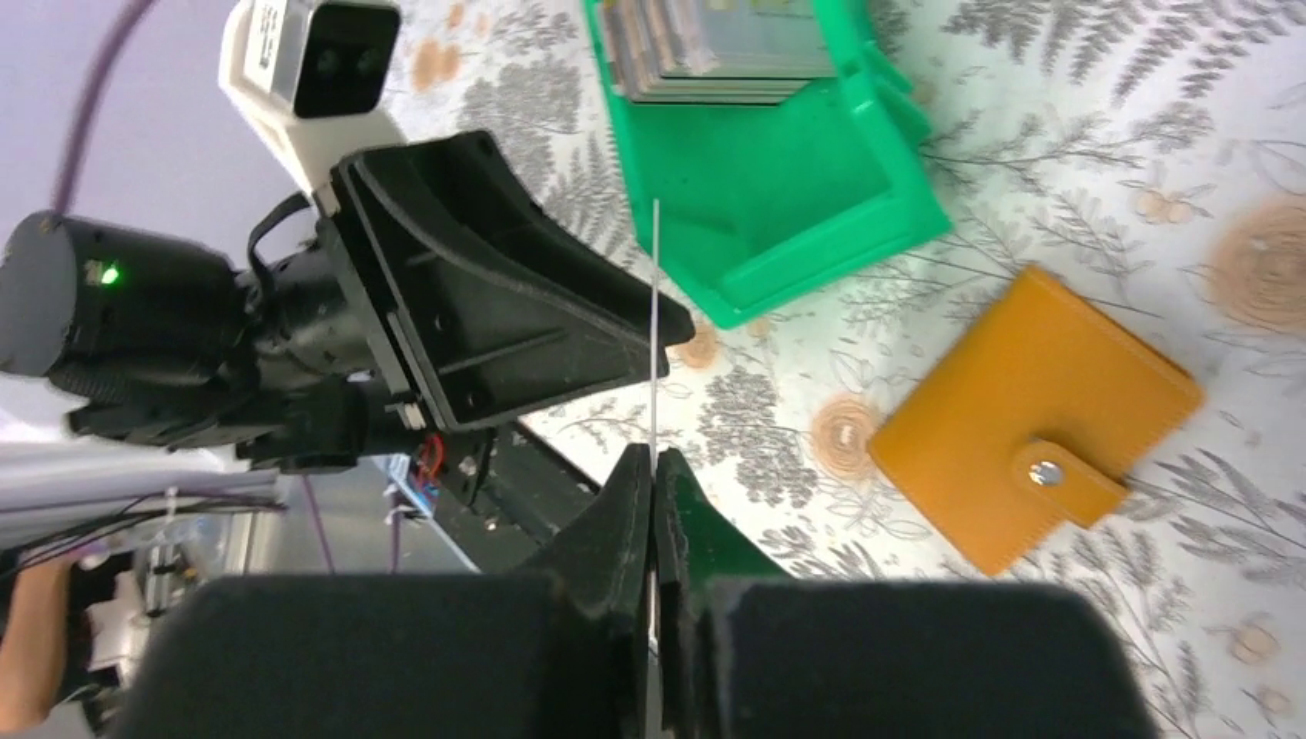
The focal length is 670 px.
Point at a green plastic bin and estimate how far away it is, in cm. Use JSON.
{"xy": [786, 183], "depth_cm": 34.7}
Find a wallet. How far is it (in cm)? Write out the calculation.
Position in the image: (1021, 430)
Opposite edges: (941, 530), (1123, 328)
Span in pixels = √((1123 - 941)² + (530 - 328)²) = 272 px
Real span ≈ 10.3 cm
Distance from the camera = focal length × real span / span in pixels = 670 × 10.3 / 272 = 25.4 cm
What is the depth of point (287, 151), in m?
0.220
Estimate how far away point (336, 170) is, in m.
0.217
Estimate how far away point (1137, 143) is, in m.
0.249
